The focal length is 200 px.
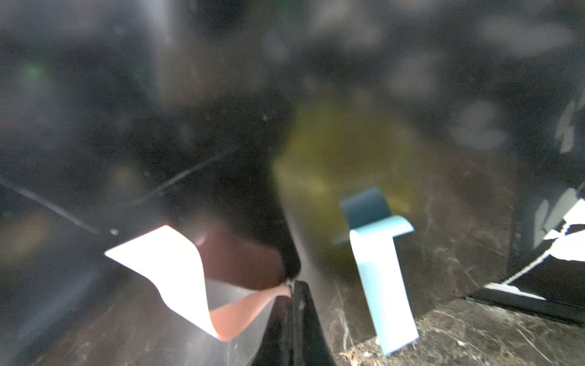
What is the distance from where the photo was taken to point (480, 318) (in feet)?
1.139

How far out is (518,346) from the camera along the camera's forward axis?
31.6 cm

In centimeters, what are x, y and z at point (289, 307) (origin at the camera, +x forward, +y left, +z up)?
(7.9, -0.1, -4.7)

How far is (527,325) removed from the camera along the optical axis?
0.330 meters

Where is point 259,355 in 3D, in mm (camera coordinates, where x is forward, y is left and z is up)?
(56, 8, -45)

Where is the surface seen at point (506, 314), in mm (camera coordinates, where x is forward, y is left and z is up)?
(343, -367, -215)

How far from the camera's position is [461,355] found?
0.323 m

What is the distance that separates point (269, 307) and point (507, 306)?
0.502m

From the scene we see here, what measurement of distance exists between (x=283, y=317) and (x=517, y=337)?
1.579ft

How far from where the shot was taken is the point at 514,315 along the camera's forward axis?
34.1 centimetres

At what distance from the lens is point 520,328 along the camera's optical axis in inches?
12.97

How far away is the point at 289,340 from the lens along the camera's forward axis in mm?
67

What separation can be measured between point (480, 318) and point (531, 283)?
105 mm

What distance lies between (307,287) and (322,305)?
13mm

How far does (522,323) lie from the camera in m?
0.333

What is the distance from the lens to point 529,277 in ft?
1.134
